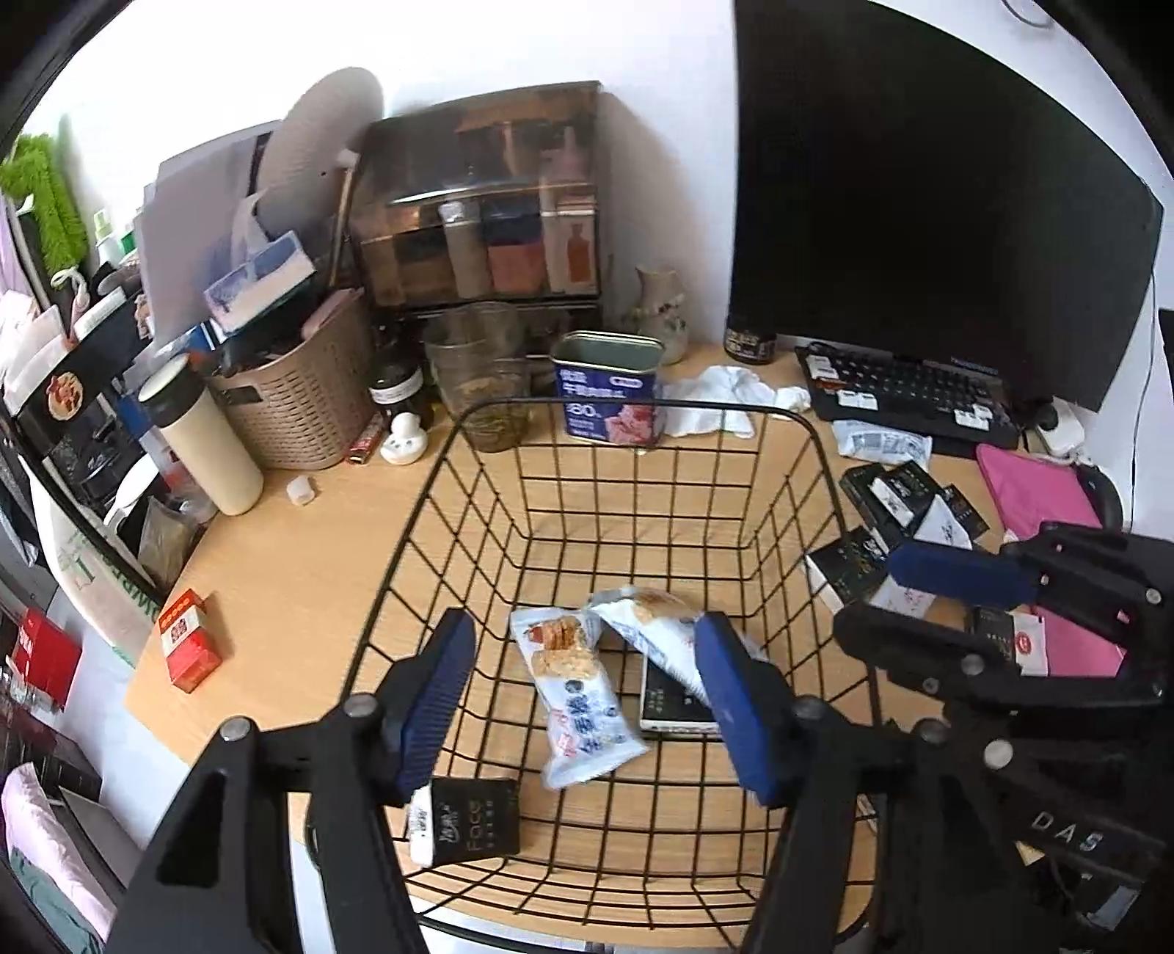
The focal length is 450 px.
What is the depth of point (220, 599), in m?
0.319
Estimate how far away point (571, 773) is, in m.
0.204
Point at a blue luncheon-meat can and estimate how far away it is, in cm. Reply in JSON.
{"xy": [609, 369], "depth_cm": 33.8}
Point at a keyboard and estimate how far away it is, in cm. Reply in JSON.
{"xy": [955, 409], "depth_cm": 38.1}
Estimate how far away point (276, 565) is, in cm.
34.4
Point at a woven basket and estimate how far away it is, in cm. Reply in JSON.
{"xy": [315, 405], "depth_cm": 36.7}
